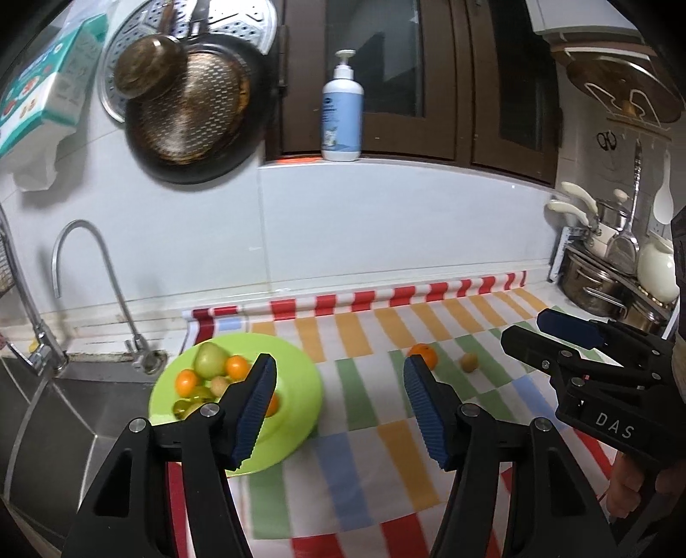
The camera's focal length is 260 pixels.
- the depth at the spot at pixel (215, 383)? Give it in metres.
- 0.277 metres
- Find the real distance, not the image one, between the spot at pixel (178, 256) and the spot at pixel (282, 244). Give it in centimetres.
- 17.4 centimetres
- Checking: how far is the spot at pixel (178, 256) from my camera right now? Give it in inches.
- 14.3 inches
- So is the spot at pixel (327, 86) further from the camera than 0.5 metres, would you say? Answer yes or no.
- no
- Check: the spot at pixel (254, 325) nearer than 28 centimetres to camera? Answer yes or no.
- no
